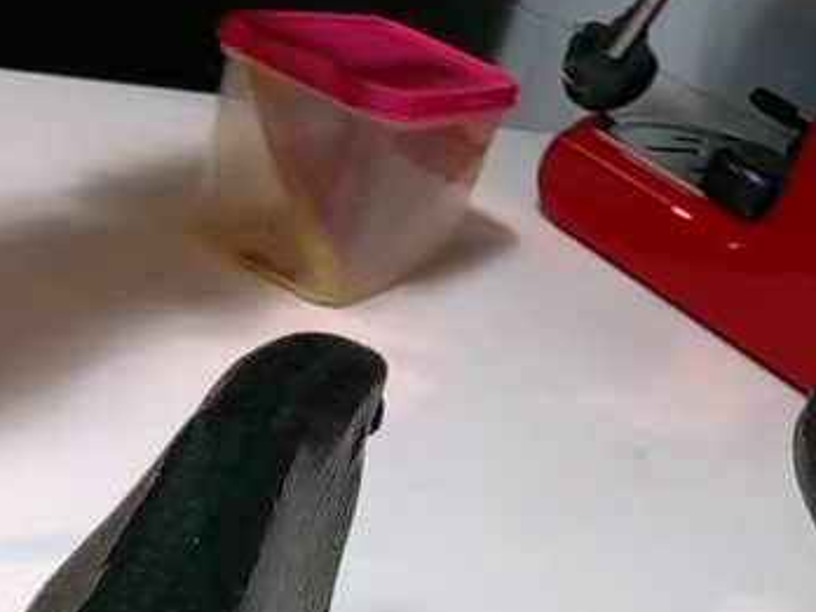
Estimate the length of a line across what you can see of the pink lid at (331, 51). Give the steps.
True size ≈ 9.0 cm
Edges: (226, 16), (506, 109)
Size in the image = √((506 - 226)² + (109 - 16)²) = 295 px
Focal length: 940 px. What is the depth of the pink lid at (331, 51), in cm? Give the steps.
Distance from the camera = focal length × true size / size in the image = 940 × 9.0 / 295 = 28.7 cm
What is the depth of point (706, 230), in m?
0.374
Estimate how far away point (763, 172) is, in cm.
37.6
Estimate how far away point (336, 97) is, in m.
0.248
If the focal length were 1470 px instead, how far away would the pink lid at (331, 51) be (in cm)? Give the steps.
Distance from the camera = focal length × true size / size in the image = 1470 × 9.0 / 295 = 44.8 cm
